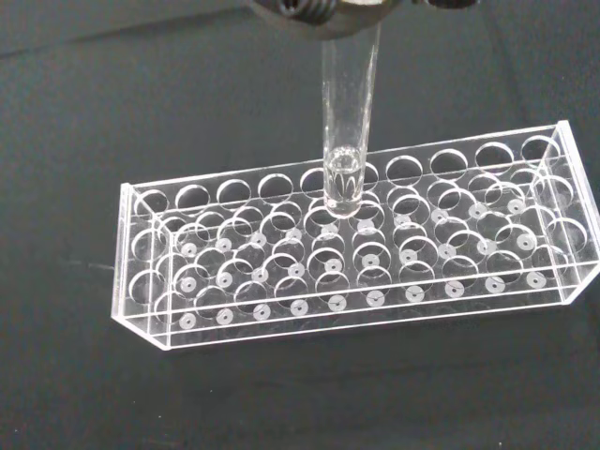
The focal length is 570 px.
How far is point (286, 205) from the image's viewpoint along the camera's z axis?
343 millimetres

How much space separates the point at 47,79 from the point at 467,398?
0.41 m

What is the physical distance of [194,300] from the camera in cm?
36.2

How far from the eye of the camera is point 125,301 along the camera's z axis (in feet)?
1.00

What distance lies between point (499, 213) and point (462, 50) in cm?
14.8

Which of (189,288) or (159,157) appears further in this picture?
(159,157)

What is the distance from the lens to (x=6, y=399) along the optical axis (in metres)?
0.37

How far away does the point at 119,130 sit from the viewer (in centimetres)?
44.5

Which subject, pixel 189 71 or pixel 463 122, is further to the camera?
pixel 189 71

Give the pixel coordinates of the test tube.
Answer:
(347, 121)

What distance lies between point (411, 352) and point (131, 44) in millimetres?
338

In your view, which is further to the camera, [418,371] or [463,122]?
[463,122]

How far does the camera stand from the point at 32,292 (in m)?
0.40

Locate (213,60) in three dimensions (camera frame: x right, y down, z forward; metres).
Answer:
(-0.072, -0.133, 0.462)

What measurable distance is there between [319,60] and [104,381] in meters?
0.28

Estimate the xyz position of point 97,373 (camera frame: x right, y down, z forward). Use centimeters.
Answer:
(-13.0, 9.4, 36.5)

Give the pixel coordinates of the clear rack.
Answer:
[356,244]

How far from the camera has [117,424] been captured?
350mm

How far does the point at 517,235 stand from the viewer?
0.35 metres
